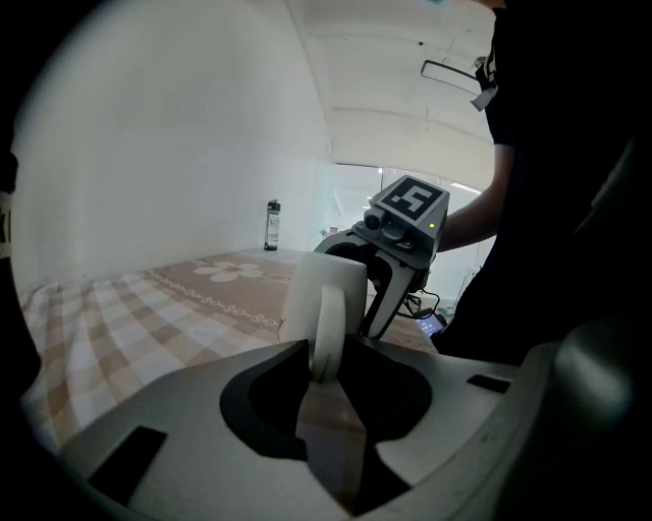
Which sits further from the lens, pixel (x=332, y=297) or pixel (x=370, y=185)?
Pixel (x=370, y=185)
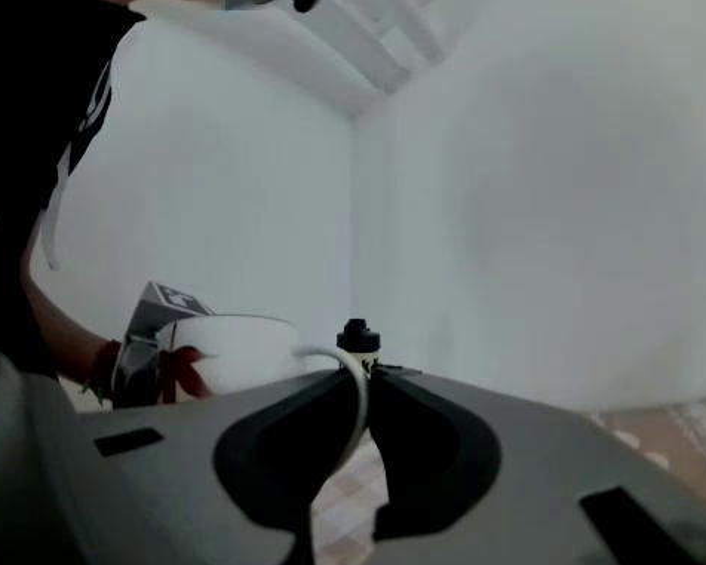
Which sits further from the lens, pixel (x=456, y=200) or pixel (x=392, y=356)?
Pixel (x=392, y=356)
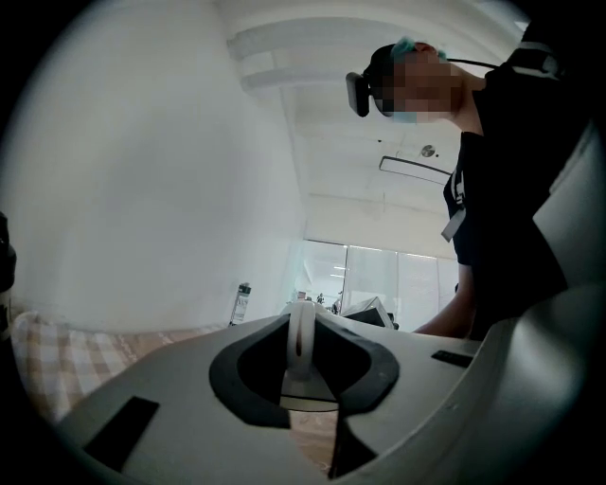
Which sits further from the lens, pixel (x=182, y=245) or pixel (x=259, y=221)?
Pixel (x=259, y=221)
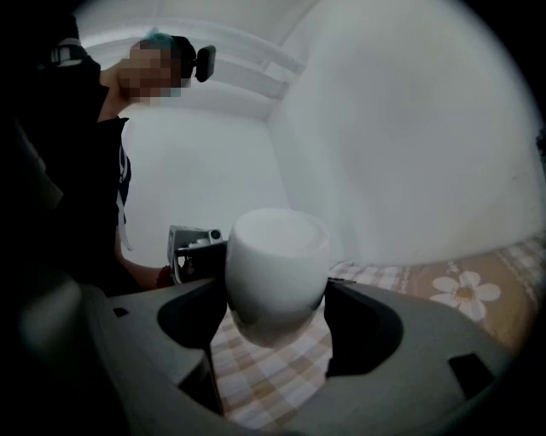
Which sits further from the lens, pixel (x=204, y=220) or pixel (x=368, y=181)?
Pixel (x=204, y=220)
